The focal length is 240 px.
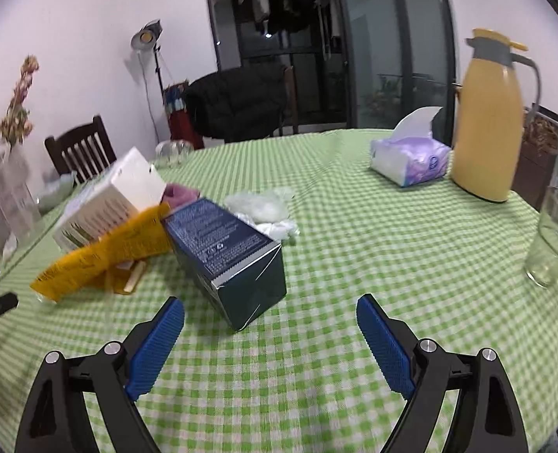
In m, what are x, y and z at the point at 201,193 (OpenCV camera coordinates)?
(-0.136, -0.058, 0.406)

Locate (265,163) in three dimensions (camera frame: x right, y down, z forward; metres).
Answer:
(-0.029, -0.133, 0.492)

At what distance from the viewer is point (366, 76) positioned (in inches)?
66.06

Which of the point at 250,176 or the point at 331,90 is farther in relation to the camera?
the point at 331,90

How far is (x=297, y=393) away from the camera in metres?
0.14

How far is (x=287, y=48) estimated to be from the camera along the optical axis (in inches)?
106.56

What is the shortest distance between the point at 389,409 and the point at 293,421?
0.219ft

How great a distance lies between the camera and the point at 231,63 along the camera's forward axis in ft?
9.08

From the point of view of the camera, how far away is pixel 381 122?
1.95 m

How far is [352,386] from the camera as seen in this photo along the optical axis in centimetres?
13.7

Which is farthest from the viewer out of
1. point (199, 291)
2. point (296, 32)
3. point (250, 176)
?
point (296, 32)

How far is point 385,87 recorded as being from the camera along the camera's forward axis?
1738mm

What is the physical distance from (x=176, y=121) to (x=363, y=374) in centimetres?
173.2

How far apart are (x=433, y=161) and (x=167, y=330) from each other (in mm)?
426

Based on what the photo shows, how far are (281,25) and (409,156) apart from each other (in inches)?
133.75

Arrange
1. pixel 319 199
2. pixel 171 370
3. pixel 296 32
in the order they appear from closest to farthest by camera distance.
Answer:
1. pixel 171 370
2. pixel 319 199
3. pixel 296 32

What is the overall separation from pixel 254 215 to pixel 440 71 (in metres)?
2.60

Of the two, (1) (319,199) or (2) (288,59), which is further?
(2) (288,59)

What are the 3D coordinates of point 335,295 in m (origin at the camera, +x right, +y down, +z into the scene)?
(0.051, 0.062, 0.208)

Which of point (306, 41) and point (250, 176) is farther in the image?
point (306, 41)

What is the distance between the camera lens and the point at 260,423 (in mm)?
121

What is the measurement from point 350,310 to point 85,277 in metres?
0.30

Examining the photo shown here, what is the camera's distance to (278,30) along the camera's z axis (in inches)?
99.21
